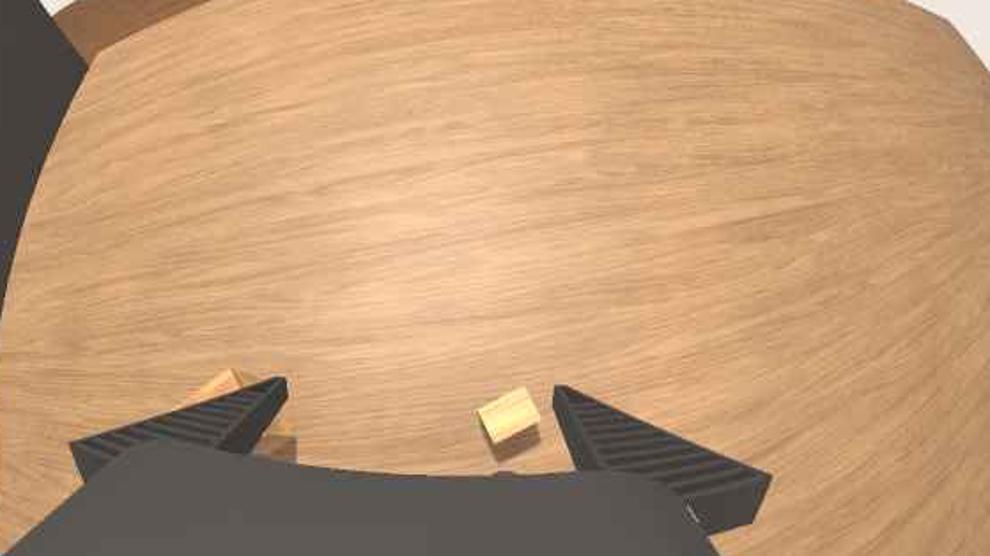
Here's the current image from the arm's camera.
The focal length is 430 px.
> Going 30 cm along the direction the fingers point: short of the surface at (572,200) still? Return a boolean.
False
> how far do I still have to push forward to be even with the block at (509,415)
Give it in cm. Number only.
6.7
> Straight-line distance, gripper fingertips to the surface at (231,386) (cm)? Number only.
12.5
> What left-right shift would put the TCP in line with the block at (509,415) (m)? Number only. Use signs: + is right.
0.036
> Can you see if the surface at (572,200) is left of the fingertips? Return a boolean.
False
